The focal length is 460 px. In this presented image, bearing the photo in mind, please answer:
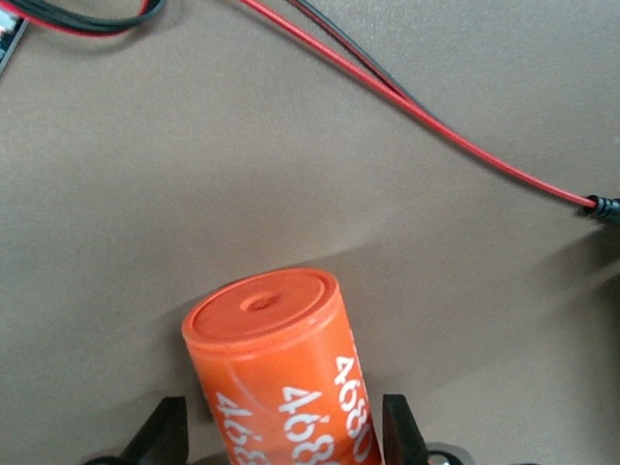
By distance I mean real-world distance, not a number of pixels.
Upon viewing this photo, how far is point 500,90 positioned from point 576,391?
0.129 metres

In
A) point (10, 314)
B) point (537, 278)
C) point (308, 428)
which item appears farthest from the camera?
point (537, 278)

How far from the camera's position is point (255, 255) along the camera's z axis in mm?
152

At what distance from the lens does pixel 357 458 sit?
0.133 meters

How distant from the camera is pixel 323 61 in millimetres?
141

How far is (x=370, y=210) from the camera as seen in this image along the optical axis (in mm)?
155

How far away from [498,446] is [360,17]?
175 mm

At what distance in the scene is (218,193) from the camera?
14.5 cm

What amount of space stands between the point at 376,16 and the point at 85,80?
0.087 metres

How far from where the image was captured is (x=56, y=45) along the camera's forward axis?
12.8cm

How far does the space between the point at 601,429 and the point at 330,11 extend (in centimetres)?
20.4

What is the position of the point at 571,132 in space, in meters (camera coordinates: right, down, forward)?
(0.092, -0.035, 0.161)

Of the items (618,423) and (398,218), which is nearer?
(398,218)

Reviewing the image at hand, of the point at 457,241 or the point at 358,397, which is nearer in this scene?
the point at 358,397

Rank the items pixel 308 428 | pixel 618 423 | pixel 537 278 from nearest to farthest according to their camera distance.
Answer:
pixel 308 428
pixel 537 278
pixel 618 423

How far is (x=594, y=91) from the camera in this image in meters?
0.158

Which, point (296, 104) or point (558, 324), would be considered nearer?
point (296, 104)

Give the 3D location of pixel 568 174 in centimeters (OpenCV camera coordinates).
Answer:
(9.3, -2.1, 16.4)

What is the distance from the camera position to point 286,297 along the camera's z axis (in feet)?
0.443

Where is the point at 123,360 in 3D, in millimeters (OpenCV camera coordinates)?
(-62, 43, 153)

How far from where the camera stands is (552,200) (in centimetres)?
16.6

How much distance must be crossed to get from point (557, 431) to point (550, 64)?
14.9cm
